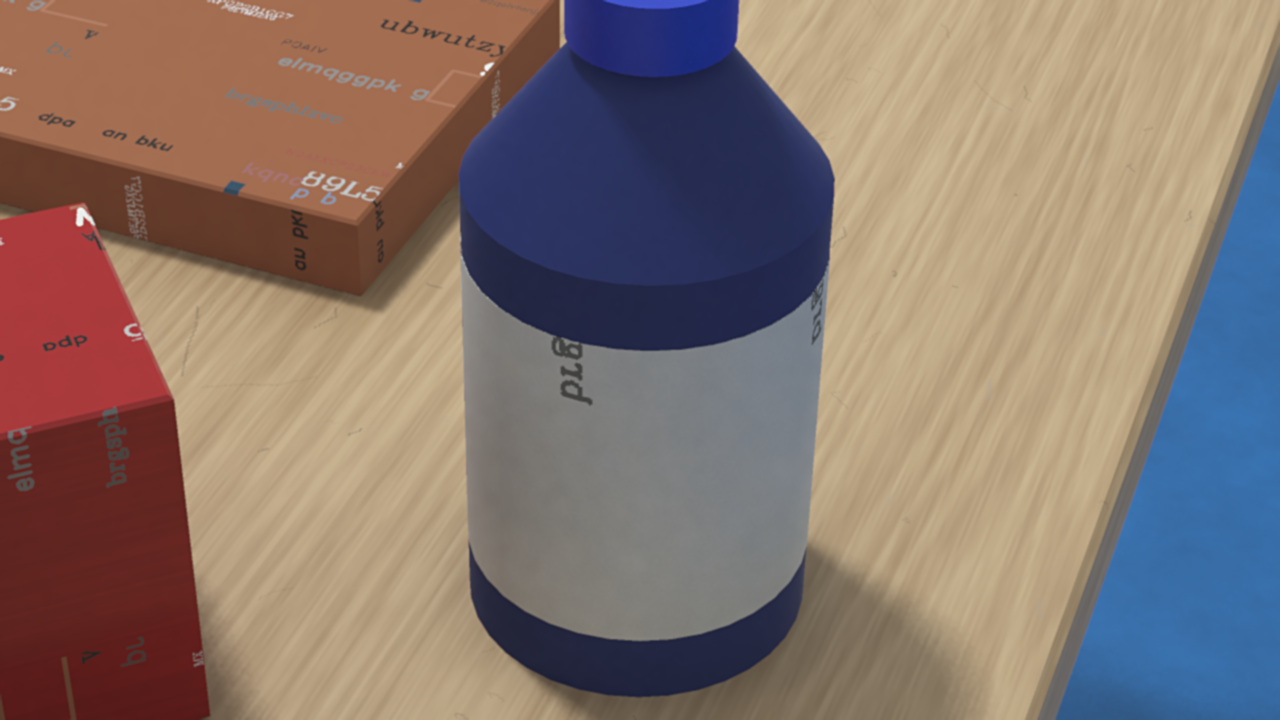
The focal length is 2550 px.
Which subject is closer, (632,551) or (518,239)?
(518,239)

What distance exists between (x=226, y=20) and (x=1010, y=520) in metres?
0.248

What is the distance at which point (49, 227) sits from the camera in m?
0.476

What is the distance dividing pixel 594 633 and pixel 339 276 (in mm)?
143

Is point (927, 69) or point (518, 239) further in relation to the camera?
point (927, 69)

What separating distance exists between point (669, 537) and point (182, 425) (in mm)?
137

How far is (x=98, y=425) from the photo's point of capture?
17.06 inches

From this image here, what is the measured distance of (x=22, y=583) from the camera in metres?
0.446

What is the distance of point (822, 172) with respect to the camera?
17.89 inches

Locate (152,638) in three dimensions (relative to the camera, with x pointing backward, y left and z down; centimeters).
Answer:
(-46.6, 8.9, 5.1)

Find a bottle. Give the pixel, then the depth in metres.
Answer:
(642, 354), 0.440 metres

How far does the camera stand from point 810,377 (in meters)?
0.468

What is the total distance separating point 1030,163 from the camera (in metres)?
0.644

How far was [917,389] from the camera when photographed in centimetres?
56.9

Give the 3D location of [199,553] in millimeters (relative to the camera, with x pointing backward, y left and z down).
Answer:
(-520, 90, 39)

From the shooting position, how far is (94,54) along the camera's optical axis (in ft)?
2.085

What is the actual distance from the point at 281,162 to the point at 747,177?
19.2cm

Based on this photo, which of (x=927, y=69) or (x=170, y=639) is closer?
(x=170, y=639)
